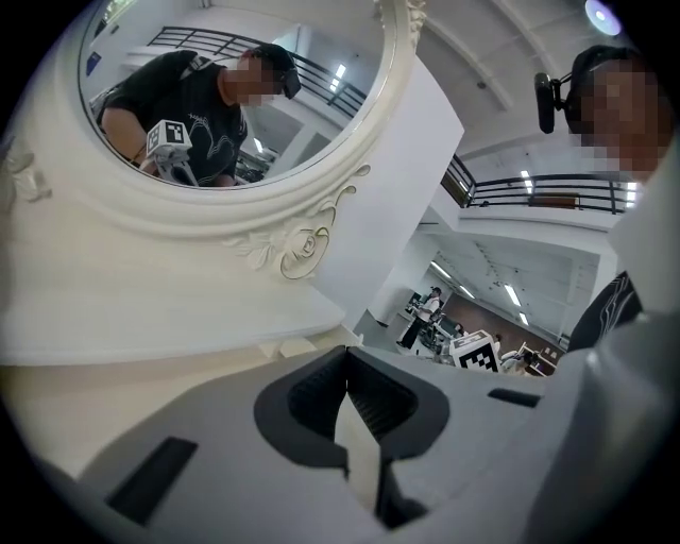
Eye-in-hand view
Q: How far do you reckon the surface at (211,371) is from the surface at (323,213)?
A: 0.325 meters
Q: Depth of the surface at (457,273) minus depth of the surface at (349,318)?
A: 3.227 meters
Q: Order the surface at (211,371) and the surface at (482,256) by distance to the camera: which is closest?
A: The surface at (211,371)
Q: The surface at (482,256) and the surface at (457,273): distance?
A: 1.162 meters
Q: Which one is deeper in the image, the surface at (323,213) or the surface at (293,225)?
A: The surface at (323,213)
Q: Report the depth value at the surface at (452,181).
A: 2.464 meters
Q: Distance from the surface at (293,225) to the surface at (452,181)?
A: 3.482 meters
